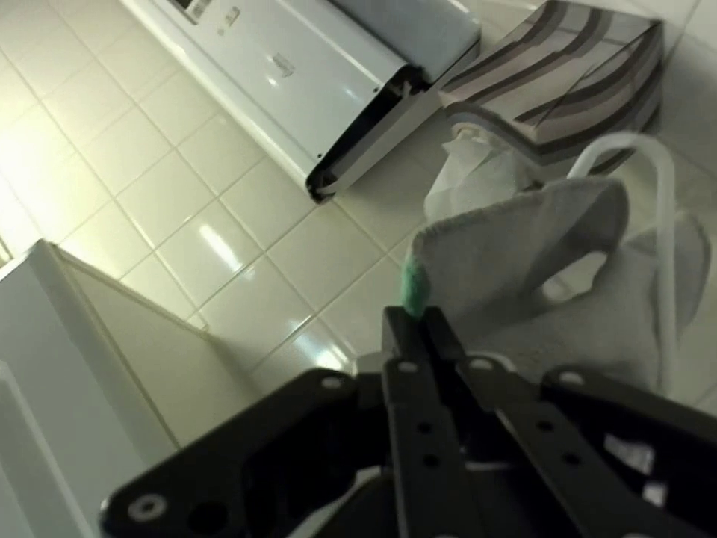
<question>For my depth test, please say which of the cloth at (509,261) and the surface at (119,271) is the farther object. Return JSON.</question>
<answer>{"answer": "surface at (119,271)"}</answer>
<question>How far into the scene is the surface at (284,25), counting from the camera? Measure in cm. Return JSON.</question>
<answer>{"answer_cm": 64.4}</answer>
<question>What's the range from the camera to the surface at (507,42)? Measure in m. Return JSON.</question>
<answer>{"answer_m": 0.485}</answer>
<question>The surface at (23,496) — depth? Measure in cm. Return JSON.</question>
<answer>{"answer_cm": 32.0}</answer>
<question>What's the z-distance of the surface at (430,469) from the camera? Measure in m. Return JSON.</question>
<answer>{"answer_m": 0.087}</answer>
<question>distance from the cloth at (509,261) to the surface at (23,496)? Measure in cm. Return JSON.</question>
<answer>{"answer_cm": 32.2}</answer>
